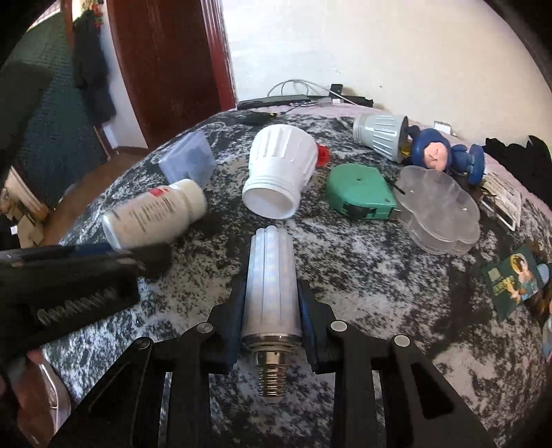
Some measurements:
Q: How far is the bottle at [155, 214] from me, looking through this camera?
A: 12.5 centimetres
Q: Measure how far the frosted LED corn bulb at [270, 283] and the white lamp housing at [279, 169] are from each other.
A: 8.3 centimetres
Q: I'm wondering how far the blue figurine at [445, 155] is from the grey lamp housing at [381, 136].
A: 7.9 centimetres
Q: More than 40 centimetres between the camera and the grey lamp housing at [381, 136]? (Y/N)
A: N
